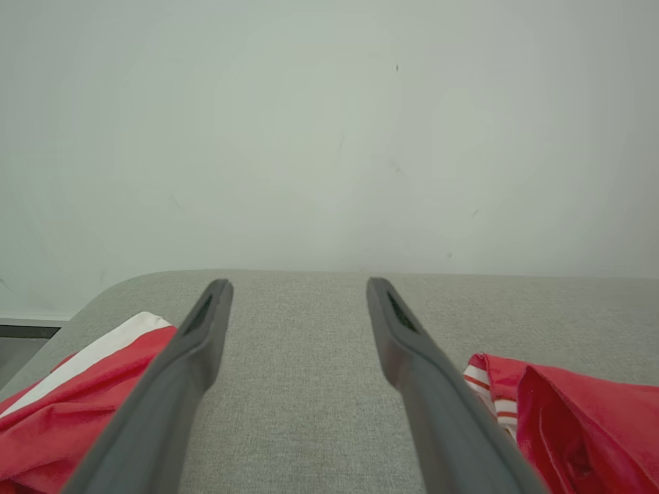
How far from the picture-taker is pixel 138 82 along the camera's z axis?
0.556 meters

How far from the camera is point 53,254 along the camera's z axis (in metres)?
0.677

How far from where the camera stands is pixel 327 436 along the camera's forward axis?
0.715ft

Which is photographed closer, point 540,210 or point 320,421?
point 320,421

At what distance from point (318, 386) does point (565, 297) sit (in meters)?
0.313

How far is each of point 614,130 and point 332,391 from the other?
2.274 feet

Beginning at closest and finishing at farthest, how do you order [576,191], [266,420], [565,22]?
[266,420] < [565,22] < [576,191]

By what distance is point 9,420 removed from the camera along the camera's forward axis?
16.0 cm

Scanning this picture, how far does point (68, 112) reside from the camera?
0.566 m

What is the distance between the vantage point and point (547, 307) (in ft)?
1.225

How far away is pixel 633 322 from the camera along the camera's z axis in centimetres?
35.2

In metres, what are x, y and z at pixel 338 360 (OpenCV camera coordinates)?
(0.008, 0.096, 0.281)

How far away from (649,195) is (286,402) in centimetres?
80.3

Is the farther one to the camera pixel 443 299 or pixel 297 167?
pixel 297 167

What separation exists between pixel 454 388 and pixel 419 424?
0.011m

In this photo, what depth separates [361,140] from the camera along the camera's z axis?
614 mm

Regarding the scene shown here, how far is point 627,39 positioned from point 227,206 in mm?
723

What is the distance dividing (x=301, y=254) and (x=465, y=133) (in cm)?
37.1

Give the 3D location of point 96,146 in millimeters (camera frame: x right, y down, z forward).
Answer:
(-437, -191, 592)

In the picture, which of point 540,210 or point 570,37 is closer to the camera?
point 570,37

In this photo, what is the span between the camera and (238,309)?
34.7cm

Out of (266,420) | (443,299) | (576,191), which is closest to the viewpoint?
(266,420)

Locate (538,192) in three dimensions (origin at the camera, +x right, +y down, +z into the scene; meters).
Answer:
(0.389, -0.101, 0.670)
